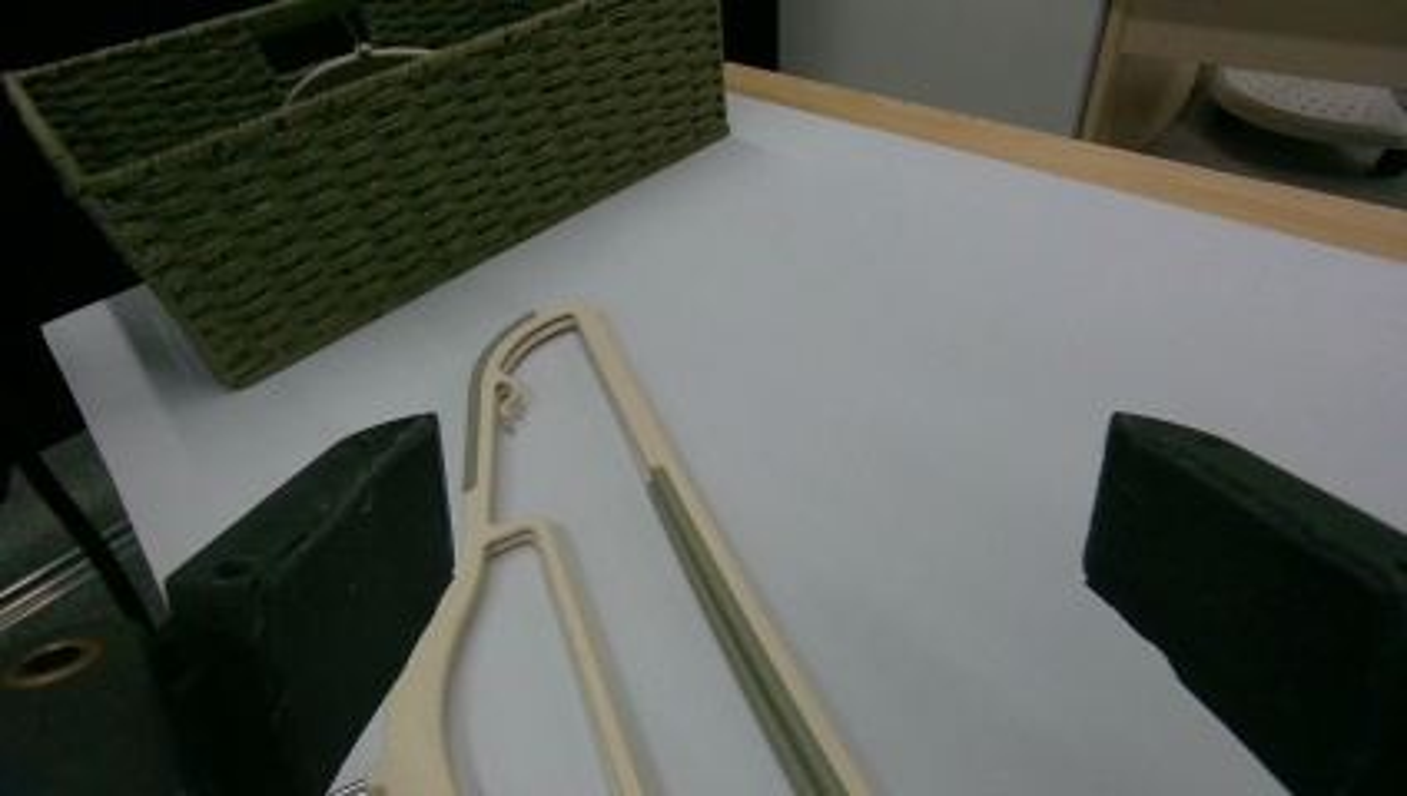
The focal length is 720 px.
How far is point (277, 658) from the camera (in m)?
0.06
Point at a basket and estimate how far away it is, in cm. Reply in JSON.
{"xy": [290, 213], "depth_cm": 36.0}
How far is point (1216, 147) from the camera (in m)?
1.60
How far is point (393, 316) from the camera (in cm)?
41.4
